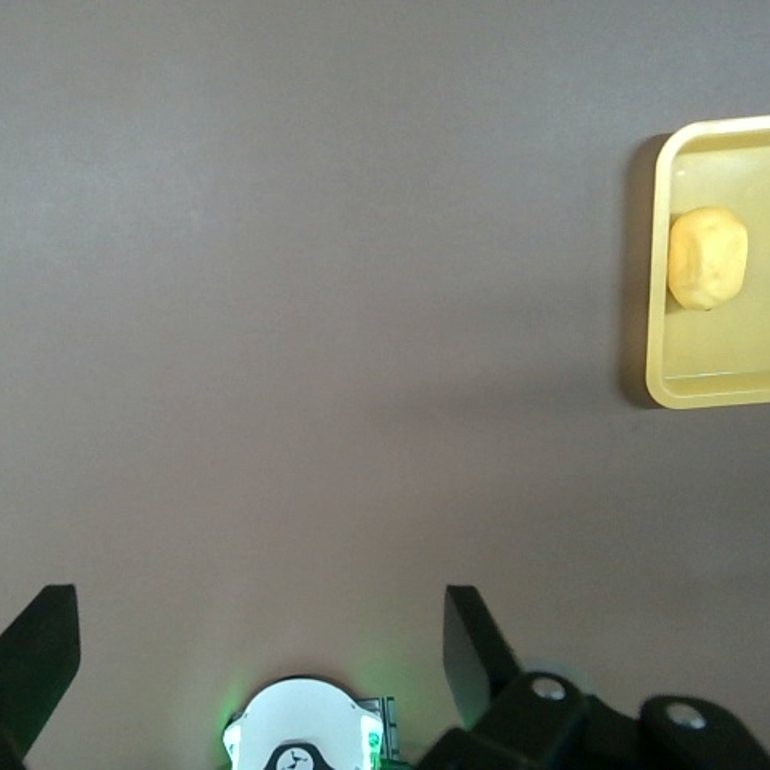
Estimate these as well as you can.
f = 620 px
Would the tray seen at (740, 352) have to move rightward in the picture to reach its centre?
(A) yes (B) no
(B) no
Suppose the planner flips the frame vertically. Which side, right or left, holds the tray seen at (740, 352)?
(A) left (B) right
(B) right
